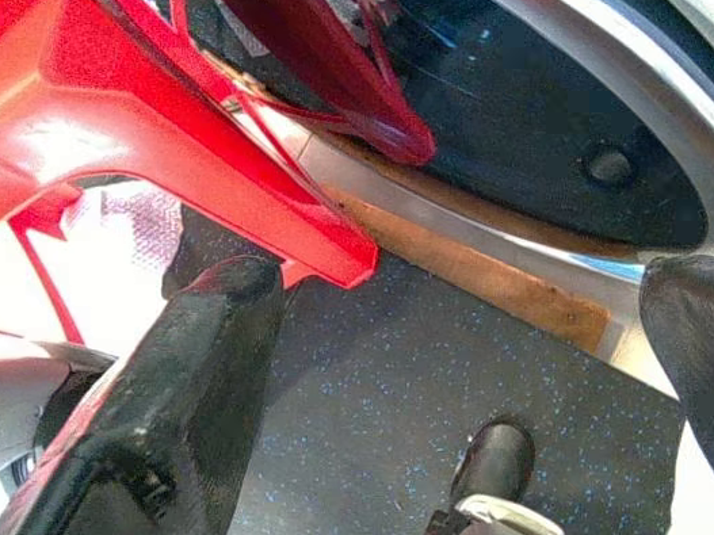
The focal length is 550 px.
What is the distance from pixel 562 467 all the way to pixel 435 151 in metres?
0.369

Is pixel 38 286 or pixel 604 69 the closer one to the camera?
pixel 604 69

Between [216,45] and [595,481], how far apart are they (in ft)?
2.015

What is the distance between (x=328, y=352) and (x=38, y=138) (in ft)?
1.427

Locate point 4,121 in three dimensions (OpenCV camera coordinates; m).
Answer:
(-0.168, -0.070, 0.265)

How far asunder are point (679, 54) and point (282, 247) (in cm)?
38.1

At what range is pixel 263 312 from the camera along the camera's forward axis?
82mm

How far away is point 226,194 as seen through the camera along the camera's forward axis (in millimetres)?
399

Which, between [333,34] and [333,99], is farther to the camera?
[333,99]

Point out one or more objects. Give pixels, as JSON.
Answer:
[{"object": "washer door", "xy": [537, 90]}]

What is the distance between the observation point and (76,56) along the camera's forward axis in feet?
0.885

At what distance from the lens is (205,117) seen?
0.348 meters

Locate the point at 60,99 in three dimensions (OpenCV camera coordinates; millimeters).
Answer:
(-145, -82, 270)

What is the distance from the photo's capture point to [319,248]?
0.540m

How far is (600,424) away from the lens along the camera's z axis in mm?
582

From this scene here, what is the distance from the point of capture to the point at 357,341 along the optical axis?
653 mm

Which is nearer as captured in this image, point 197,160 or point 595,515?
point 197,160

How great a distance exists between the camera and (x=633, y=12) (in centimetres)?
15.4
